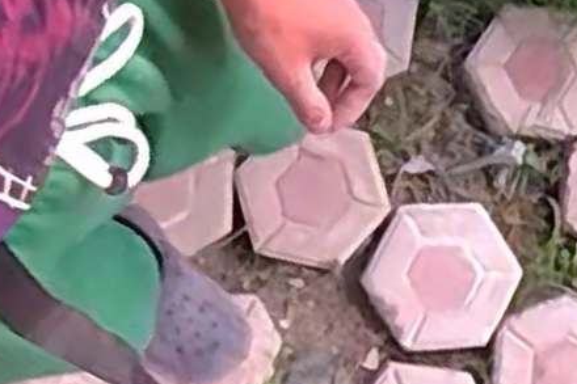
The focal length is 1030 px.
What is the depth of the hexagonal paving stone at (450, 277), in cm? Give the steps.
Opposite edges: (360, 277), (521, 277)
Actual size ≈ 23.0 cm
Size in pixels = 521 - 360 = 161 px
Distance from the camera = focal length × actual size / size in pixels = 1030 × 23.0 / 161 = 147.1 cm
